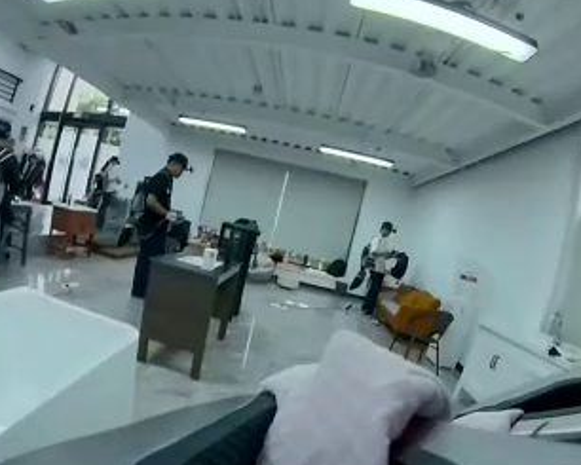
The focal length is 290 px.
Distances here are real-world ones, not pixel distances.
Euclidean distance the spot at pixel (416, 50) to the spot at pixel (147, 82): 12.4 ft
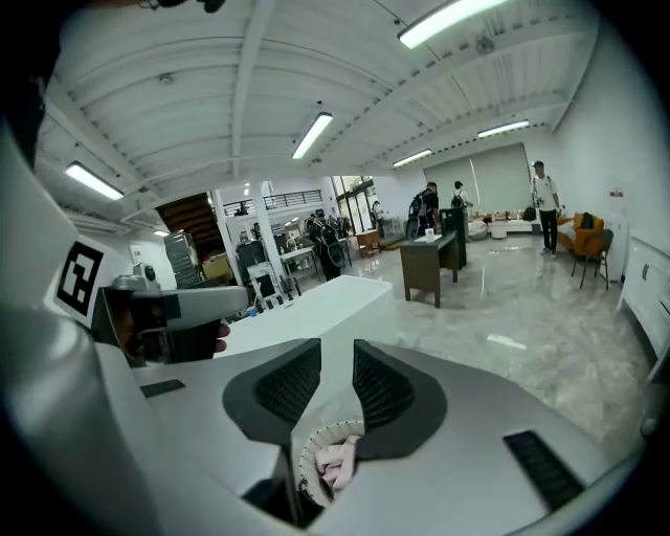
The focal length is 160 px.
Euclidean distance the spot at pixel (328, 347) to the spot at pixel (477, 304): 5.6 ft
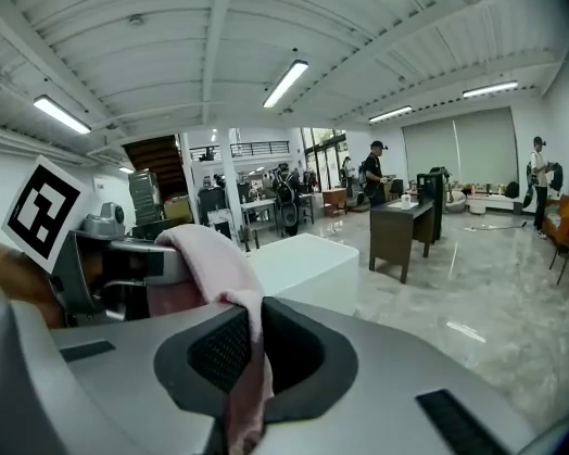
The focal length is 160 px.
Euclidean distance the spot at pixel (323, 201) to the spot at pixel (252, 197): 6.8 ft
